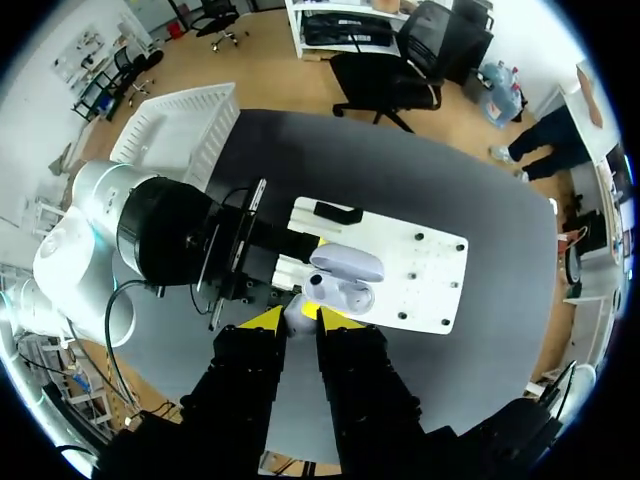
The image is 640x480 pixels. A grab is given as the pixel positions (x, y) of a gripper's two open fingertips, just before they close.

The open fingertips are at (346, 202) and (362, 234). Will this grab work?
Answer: Yes

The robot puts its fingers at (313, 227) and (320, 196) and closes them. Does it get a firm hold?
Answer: Yes

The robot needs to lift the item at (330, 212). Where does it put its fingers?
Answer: [[334, 230], [340, 203]]

